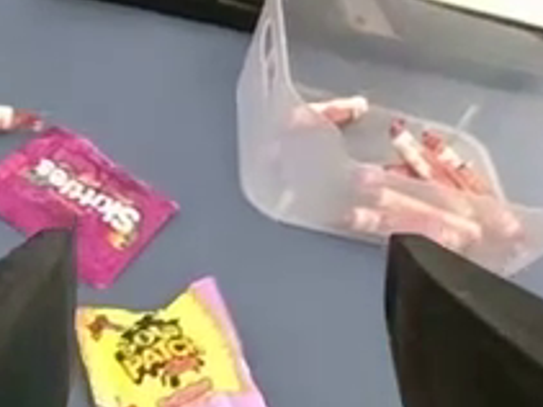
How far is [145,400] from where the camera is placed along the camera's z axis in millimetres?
336

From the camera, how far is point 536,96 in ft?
1.78

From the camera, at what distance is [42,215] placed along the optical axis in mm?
390

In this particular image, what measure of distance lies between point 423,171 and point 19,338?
1.397 ft

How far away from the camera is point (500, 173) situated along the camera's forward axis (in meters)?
0.54

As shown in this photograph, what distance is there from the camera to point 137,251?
403 mm

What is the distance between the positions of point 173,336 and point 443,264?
269 mm

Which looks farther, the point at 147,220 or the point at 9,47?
the point at 9,47

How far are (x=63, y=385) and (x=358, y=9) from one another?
468 mm

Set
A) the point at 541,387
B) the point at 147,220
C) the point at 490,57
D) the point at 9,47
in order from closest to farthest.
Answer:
the point at 541,387 → the point at 147,220 → the point at 9,47 → the point at 490,57

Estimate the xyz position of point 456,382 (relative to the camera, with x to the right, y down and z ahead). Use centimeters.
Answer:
(1.9, 1.8, 9.1)

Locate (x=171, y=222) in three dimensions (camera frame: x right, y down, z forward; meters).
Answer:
(-0.052, 0.009, 0.423)

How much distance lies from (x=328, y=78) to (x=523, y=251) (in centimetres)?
16.1

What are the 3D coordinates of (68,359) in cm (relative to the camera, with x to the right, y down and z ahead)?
(-2.4, 1.8, 9.8)

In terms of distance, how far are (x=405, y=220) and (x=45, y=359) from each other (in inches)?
14.89

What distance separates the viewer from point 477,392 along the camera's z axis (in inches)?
3.45

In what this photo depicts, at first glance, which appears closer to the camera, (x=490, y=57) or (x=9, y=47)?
(x=9, y=47)

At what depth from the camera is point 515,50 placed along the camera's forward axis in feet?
1.81

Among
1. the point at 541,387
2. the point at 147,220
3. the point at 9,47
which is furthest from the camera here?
the point at 9,47

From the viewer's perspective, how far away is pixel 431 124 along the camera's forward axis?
1.845ft

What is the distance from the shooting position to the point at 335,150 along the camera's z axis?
412mm

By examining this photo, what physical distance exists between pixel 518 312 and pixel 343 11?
1.540 ft

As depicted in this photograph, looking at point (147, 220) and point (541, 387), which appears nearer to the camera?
point (541, 387)
